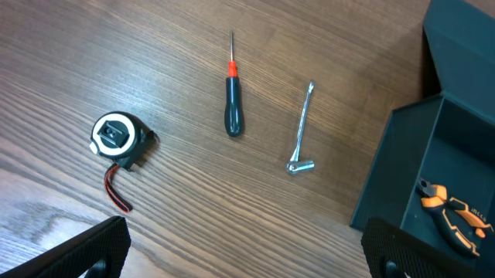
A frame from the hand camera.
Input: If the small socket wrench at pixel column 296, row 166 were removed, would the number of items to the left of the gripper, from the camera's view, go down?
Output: No.
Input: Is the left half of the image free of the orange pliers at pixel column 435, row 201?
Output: Yes.
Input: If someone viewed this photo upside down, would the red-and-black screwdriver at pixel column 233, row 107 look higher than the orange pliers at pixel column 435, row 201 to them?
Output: No.
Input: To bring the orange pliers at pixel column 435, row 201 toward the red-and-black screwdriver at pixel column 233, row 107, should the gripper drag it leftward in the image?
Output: Yes.
